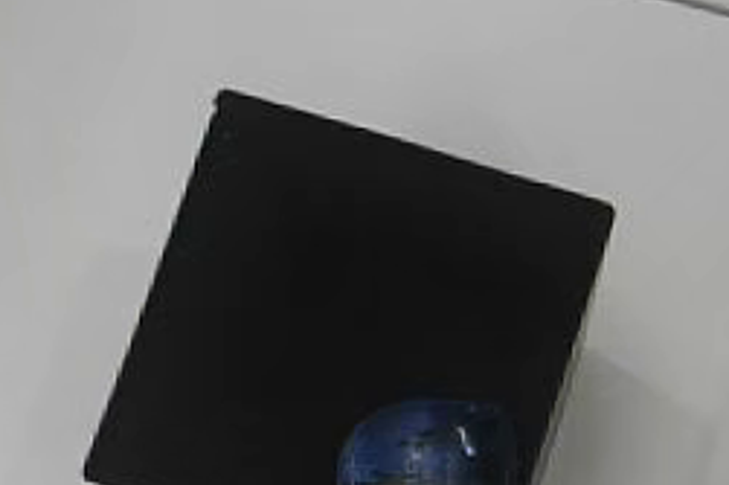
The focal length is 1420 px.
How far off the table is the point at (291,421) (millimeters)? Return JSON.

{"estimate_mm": 111}

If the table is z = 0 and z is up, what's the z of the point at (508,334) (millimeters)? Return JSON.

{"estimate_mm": 114}

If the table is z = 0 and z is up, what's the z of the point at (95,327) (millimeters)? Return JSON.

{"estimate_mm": 0}

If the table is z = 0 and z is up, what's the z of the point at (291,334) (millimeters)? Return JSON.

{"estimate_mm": 110}

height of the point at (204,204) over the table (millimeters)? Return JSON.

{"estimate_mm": 105}

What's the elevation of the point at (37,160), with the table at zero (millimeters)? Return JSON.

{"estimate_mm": 0}

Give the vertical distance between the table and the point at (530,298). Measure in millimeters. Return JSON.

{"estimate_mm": 114}

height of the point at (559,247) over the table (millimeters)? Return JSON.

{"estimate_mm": 114}

